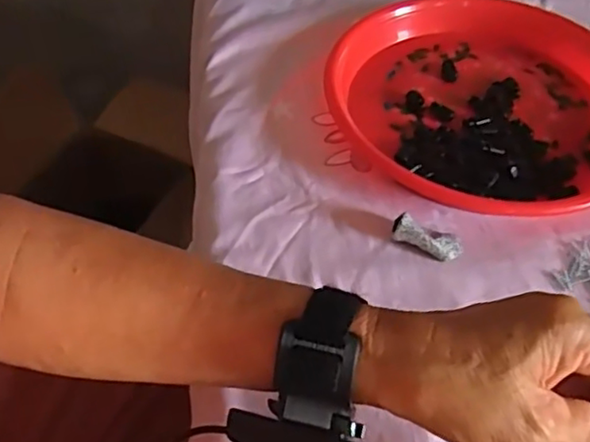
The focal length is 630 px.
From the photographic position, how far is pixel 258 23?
57.8cm

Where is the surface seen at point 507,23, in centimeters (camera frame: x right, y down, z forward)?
(19.0, -17.7, 56.6)

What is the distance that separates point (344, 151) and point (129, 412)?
9.90 inches

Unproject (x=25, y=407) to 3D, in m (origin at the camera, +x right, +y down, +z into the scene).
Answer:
(-0.175, 0.121, 0.404)

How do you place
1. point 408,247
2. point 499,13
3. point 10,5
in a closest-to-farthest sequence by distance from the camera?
point 408,247 < point 499,13 < point 10,5

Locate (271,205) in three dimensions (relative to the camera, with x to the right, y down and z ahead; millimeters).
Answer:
(-17, -11, 457)

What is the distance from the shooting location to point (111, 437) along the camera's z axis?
0.446 meters

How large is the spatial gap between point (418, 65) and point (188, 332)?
0.359m

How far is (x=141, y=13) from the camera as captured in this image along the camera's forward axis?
905 mm

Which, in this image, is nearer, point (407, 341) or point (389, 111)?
point (407, 341)

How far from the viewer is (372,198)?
46.4 cm

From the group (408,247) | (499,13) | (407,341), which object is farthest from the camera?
(499,13)

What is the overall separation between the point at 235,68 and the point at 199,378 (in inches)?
12.23

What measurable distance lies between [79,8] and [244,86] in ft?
1.613

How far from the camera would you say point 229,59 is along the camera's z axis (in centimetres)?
54.8

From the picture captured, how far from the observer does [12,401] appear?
39.9 cm

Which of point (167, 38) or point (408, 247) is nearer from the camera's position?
point (408, 247)

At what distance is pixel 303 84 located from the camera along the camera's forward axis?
1.731ft

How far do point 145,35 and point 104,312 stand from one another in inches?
28.60

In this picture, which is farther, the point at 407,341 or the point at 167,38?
the point at 167,38

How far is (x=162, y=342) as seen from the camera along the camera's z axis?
0.292m

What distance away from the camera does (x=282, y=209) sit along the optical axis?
1.496 ft

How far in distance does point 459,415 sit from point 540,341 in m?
0.045
